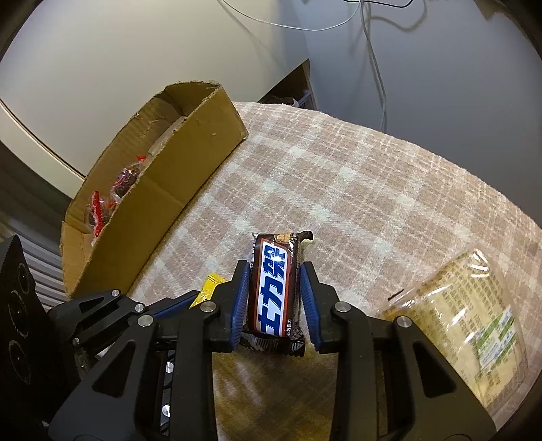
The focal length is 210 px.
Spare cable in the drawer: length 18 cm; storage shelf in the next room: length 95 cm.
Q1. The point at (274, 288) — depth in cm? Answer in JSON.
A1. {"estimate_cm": 11.0}

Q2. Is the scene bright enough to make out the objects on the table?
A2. Yes, the scene is lit well enough to see the objects clearly.

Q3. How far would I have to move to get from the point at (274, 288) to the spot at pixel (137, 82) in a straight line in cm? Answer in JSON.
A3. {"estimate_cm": 36.2}

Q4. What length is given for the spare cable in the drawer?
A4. The spare cable in the drawer is 18 cm long.

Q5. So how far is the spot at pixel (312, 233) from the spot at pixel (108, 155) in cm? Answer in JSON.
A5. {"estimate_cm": 29.2}

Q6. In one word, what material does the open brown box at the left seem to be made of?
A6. Cardboard

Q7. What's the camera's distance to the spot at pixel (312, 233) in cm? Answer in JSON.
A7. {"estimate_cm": 13.5}

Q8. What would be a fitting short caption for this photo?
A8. Robot gripper reaching for a snack

